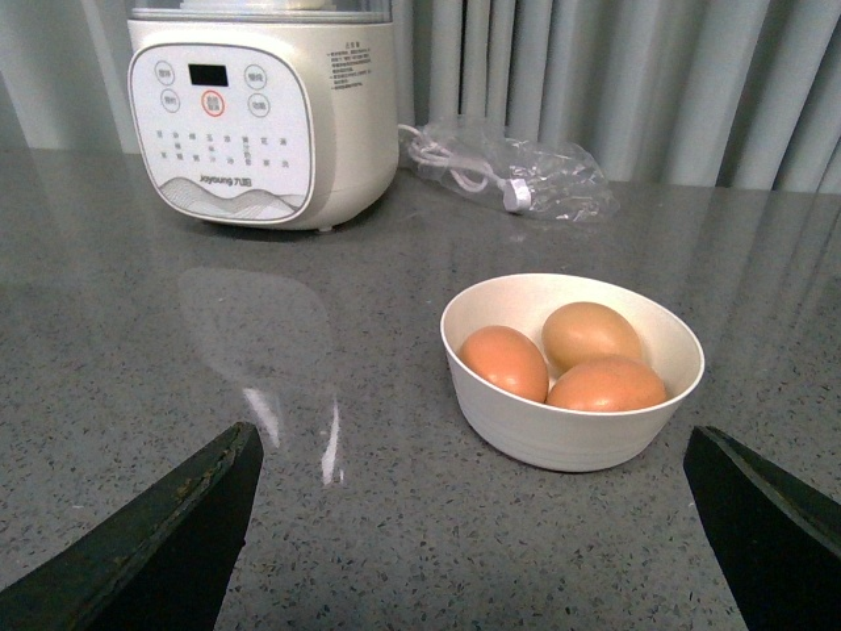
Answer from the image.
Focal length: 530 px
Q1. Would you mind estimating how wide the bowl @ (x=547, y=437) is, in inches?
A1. 4.1 inches

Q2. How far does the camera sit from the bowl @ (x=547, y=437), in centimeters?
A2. 20.8 centimeters

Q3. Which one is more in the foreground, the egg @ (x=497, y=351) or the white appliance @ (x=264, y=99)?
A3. the egg

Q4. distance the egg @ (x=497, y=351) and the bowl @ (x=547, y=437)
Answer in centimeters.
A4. 4.7 centimeters

